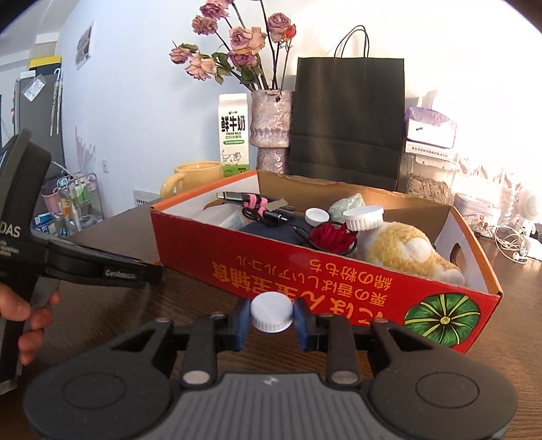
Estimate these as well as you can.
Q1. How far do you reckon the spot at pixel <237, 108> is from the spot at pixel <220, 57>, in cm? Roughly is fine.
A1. 18cm

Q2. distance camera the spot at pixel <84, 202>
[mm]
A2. 1332mm

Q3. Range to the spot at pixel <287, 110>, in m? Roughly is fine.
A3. 0.54m

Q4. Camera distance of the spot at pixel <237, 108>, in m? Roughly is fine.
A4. 0.54m

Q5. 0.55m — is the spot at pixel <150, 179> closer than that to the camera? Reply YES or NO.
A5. NO

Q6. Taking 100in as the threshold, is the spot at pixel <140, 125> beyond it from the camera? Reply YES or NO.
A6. NO

